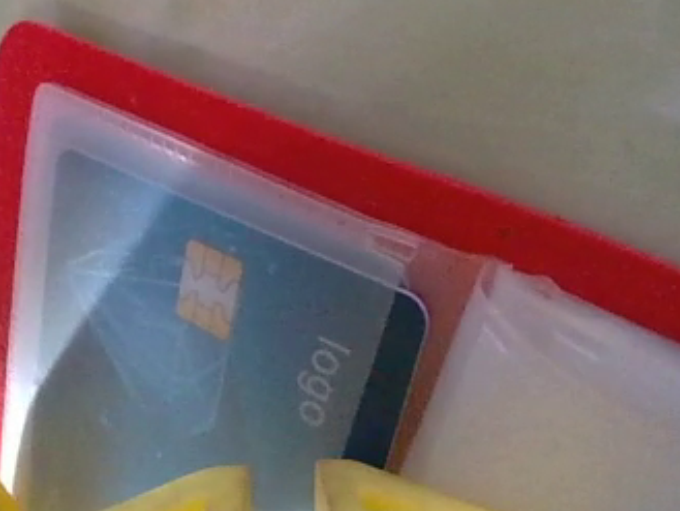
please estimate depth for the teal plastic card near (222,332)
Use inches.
4.0

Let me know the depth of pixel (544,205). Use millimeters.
84

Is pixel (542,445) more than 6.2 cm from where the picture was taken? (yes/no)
Yes.

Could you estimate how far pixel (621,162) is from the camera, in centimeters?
8.0

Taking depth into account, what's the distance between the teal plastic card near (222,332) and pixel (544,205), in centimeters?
4.2

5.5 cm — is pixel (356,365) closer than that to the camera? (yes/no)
No.

